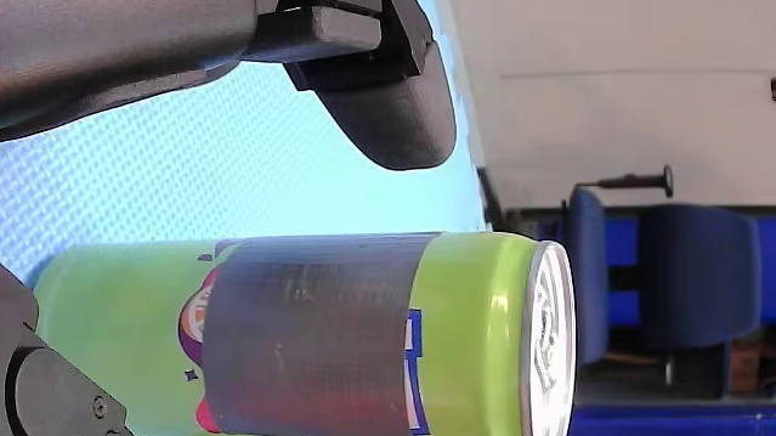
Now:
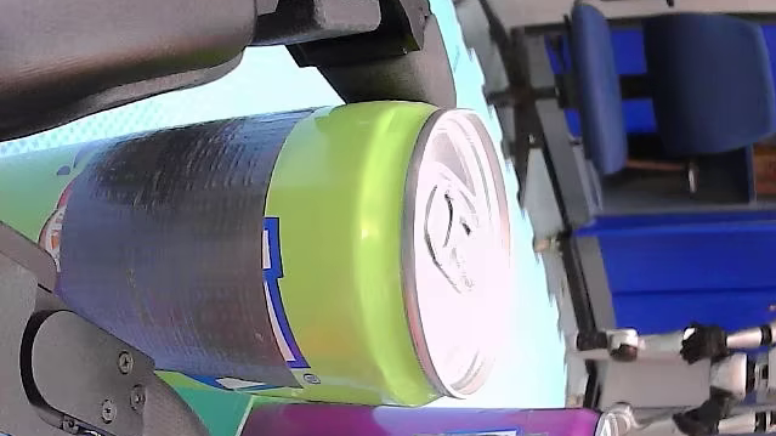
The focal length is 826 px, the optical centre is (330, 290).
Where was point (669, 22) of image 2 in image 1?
[665, 214]
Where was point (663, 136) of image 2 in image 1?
[645, 329]
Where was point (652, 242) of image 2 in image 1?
[620, 434]
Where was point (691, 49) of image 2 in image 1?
[684, 241]
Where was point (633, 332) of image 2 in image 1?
out of view
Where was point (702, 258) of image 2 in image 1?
out of view
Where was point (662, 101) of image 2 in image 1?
[648, 293]
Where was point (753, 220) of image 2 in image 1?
[724, 414]
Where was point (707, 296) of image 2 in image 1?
out of view
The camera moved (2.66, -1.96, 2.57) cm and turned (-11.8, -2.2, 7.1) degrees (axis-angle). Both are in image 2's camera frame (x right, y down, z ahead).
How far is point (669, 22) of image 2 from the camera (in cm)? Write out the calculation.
Match in image 1: (665, 214)
Lens distortion: too large to triangulate
Depth ≈ 206.5 cm
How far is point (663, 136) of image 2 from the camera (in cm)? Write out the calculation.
Match in image 1: (645, 329)
Lens distortion: too large to triangulate
Depth ≈ 222.1 cm
